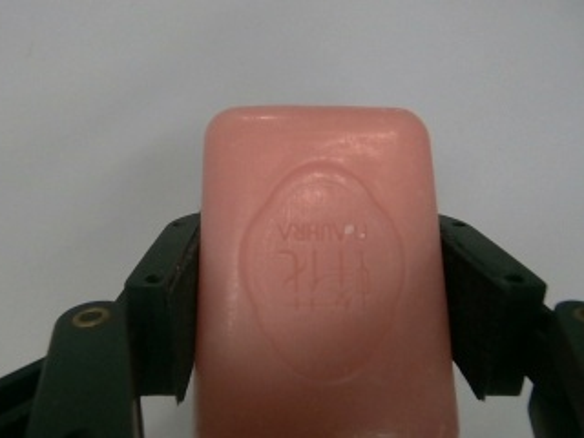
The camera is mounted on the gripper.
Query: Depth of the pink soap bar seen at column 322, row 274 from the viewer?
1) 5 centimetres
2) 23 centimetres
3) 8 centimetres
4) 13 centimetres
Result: 3
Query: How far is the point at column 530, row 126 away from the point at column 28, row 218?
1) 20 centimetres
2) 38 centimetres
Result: 1
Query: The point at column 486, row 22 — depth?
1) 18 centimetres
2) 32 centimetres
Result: 1
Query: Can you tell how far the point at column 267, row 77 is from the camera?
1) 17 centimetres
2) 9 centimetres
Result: 1
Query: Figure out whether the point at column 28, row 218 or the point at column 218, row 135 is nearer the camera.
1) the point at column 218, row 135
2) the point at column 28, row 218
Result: 1
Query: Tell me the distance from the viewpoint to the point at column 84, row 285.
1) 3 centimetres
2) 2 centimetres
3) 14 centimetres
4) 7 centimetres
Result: 3
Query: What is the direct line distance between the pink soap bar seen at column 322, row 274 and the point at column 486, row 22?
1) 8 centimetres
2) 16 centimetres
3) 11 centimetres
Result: 2
